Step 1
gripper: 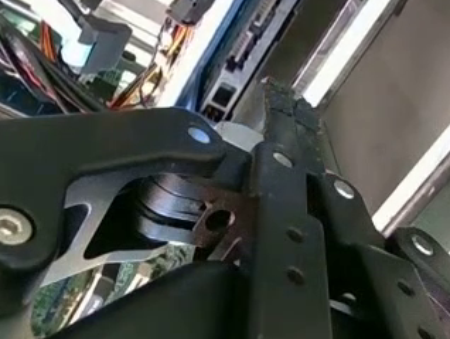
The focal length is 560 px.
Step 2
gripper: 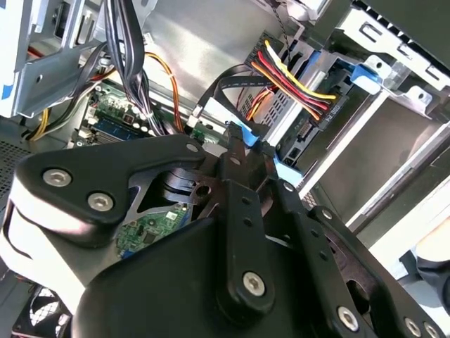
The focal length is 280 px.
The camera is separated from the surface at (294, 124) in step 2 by 7.4 inches.
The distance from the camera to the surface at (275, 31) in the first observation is 6.6 inches.
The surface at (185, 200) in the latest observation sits 4.4 inches from the camera.
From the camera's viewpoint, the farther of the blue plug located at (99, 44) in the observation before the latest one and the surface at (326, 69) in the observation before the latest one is the surface at (326, 69) in the observation before the latest one.
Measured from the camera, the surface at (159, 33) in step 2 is 11.1 inches away.
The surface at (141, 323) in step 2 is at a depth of 2.1 inches.
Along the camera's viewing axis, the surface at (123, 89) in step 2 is 11.9 inches out.
